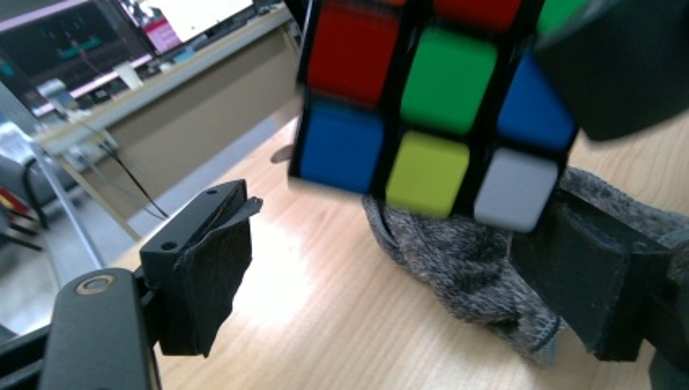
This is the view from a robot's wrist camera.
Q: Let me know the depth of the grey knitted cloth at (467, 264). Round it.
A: The grey knitted cloth at (467, 264) sits about 18 centimeters away.
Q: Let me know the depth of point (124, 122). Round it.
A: Point (124, 122) sits about 138 centimeters away.
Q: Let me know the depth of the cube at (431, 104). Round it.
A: The cube at (431, 104) sits about 6 centimeters away.
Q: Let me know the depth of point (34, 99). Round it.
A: Point (34, 99) sits about 147 centimeters away.
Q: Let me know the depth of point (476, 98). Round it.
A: Point (476, 98) sits about 6 centimeters away.
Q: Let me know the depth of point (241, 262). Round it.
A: Point (241, 262) sits about 11 centimeters away.
